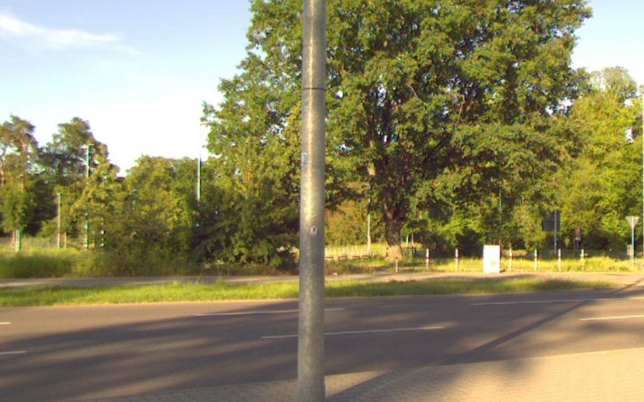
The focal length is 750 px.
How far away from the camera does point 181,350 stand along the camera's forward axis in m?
8.77

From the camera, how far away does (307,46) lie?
5.58m

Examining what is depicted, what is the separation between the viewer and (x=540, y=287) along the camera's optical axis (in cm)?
2023

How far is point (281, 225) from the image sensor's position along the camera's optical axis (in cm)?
2827

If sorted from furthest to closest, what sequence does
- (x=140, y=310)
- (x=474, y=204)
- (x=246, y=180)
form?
(x=474, y=204) → (x=246, y=180) → (x=140, y=310)

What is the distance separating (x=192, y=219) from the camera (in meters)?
26.8

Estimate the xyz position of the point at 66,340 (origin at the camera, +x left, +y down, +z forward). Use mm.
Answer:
(3152, 1670, 9603)

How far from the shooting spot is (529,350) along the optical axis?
28.1ft

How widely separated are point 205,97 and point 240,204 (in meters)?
19.7

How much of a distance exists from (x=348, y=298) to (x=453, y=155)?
93.0 ft

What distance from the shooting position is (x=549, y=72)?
40.0m

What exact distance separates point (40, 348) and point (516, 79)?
3264 cm

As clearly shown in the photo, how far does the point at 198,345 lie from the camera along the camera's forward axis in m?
9.16

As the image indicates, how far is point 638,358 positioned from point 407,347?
2.69m

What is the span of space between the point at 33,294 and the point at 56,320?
4718 millimetres

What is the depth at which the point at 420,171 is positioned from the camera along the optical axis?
47.4m

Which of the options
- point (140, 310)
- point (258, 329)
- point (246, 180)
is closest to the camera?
point (258, 329)

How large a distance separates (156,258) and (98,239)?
2012 mm

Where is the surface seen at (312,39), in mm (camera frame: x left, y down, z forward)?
(62, -1130, 5530)

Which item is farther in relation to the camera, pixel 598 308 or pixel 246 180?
pixel 246 180

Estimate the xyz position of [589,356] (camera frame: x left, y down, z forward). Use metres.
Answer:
(-2.78, 1.55, 7.54)

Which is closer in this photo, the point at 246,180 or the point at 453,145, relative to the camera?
the point at 246,180

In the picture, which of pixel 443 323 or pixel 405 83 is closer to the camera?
pixel 443 323
